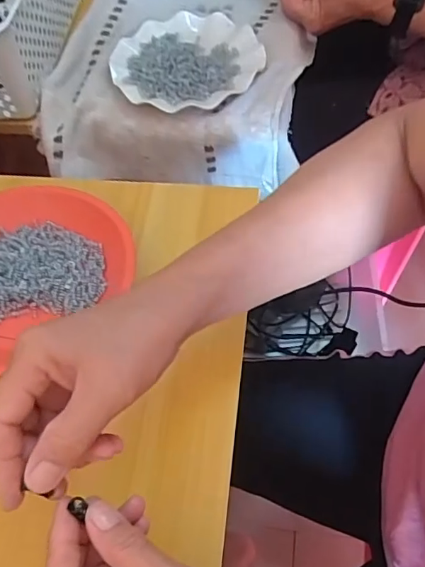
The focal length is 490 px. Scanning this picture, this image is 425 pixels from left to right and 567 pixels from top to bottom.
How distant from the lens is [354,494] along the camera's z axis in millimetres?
473

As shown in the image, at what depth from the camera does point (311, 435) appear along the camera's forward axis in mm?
485

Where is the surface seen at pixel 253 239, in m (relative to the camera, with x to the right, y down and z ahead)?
(0.025, -0.024, 0.313)

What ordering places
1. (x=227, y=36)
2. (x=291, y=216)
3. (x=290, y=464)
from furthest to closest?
(x=227, y=36) > (x=290, y=464) > (x=291, y=216)

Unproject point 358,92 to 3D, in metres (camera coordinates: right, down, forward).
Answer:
(0.200, -0.252, 0.725)

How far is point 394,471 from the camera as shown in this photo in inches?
15.64

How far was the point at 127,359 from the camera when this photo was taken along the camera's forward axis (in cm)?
25.4

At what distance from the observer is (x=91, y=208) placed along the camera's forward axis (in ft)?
1.556

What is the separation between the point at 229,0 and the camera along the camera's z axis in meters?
0.771

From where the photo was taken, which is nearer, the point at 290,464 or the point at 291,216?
the point at 291,216

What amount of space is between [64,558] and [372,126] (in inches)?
13.26

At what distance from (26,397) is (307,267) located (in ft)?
0.683

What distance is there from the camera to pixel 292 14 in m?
0.707

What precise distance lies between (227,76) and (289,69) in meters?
0.075

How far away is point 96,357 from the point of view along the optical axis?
9.86 inches

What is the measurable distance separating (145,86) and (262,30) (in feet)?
0.650

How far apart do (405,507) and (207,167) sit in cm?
45.2

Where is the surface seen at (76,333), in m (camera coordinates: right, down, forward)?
(-0.071, 0.029, 0.257)

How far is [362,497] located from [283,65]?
0.507m

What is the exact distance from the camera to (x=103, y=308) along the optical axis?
0.875ft

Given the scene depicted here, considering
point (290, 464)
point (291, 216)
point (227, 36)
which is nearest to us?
point (291, 216)

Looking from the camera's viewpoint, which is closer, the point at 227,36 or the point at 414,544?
the point at 414,544
